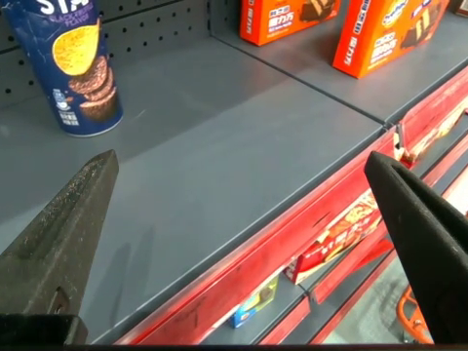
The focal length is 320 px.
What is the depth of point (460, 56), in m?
0.42
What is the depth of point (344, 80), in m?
0.38
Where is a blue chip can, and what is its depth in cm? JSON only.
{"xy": [57, 24], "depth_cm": 24.6}
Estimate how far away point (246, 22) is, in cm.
45.0
